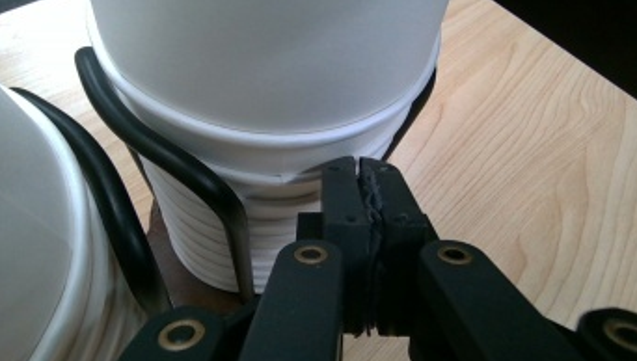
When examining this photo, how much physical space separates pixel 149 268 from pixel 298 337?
0.048 meters

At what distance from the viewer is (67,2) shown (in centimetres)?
28.8

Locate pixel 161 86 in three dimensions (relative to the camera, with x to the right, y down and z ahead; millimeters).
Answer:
(-34, -20, 86)

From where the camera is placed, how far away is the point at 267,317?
0.196 ft

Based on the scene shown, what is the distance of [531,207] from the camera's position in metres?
0.262

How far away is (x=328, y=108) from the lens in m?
0.091

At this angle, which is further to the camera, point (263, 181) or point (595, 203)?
point (595, 203)

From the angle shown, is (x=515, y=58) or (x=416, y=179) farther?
(x=515, y=58)

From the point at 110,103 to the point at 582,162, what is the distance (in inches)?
12.08

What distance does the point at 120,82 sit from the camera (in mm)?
93

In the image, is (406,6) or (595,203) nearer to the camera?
(406,6)

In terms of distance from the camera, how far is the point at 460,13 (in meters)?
0.357

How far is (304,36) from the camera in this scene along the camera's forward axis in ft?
0.240

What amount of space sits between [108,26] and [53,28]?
0.246 metres

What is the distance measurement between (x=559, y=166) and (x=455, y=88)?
9.2 cm

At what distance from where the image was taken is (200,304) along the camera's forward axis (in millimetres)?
188

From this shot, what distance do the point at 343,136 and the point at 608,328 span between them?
2.50 inches

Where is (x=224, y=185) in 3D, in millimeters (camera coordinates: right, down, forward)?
(-23, 1, 99)

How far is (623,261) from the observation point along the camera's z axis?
25.3cm

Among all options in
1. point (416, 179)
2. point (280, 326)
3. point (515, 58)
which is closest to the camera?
point (280, 326)

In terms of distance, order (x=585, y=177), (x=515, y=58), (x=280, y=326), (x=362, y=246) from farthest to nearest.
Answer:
(x=515, y=58) > (x=585, y=177) > (x=362, y=246) > (x=280, y=326)

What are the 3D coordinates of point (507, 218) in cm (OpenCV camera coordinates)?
(11.9, 2.4, 25.5)
